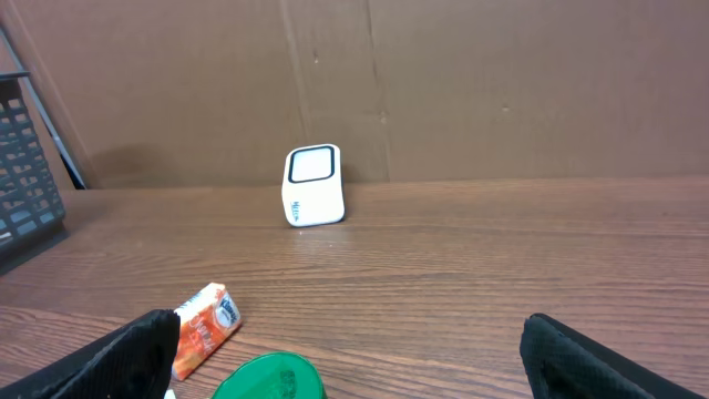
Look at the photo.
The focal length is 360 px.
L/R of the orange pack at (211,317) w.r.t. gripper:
left
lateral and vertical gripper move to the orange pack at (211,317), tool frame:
left: 0.13 m and down: 0.17 m
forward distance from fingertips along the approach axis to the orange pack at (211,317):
0.19 m
